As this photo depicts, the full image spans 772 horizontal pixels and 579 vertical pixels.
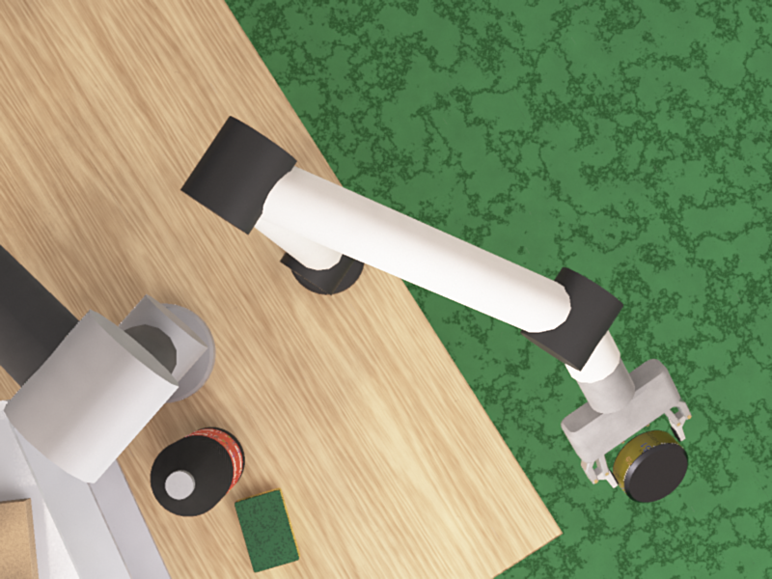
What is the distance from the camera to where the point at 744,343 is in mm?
2770

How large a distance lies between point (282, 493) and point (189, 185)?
0.659 meters

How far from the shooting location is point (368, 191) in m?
2.772

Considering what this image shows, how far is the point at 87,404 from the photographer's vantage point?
3.652 feet

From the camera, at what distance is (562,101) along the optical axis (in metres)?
2.783

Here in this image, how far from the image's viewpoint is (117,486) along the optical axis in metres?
1.810

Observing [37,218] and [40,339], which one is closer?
[40,339]

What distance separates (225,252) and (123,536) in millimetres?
391

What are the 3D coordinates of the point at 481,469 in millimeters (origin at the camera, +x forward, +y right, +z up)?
(1827, 125, -236)

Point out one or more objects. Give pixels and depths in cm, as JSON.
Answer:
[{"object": "sponge", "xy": [267, 530], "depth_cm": 179.1}, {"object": "bottle", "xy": [197, 471], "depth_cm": 154.6}]

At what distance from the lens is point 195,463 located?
1.553 metres

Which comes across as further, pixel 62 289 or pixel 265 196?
pixel 62 289

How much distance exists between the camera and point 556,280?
4.775ft

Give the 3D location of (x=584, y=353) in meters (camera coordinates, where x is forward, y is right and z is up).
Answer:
(1.434, 0.204, -0.066)

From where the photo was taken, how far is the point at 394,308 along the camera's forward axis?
1.833 metres

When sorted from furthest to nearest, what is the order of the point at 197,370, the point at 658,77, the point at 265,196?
the point at 658,77 → the point at 197,370 → the point at 265,196

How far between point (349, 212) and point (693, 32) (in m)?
1.677

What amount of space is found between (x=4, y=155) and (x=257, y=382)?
0.447 metres
